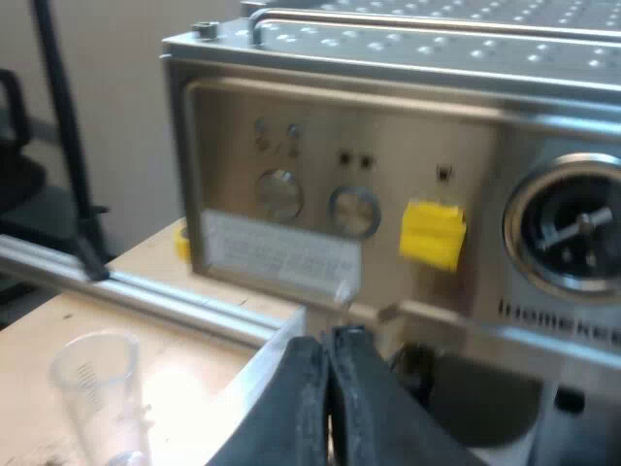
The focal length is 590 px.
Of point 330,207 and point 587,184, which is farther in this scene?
point 330,207

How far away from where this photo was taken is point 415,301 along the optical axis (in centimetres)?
21.7

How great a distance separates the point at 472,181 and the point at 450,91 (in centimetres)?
2.9

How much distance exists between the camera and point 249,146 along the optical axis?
217 mm

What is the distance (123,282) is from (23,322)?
0.341 ft

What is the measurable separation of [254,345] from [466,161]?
398 millimetres

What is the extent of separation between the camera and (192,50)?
0.215 m

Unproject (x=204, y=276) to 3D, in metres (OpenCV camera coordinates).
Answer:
(-0.051, 0.014, 0.261)

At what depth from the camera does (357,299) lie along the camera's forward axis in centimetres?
22.8

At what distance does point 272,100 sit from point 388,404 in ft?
0.461

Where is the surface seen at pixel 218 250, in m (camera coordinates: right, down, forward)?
(-0.042, 0.003, 0.249)

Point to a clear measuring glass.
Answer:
(97, 388)

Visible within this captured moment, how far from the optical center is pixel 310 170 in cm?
21.0

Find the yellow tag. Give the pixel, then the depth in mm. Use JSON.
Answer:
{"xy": [432, 233], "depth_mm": 197}

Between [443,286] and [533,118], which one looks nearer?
[533,118]

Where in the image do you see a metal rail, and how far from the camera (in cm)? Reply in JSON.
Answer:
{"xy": [146, 291], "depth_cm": 61.8}

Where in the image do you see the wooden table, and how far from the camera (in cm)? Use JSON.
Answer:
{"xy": [184, 369], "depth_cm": 54.5}

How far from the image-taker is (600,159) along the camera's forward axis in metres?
0.171

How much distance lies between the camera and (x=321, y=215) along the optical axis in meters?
0.216

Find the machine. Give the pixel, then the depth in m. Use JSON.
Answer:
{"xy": [388, 126], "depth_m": 0.192}

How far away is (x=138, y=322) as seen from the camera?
60.8 cm

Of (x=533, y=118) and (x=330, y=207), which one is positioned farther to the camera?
(x=330, y=207)
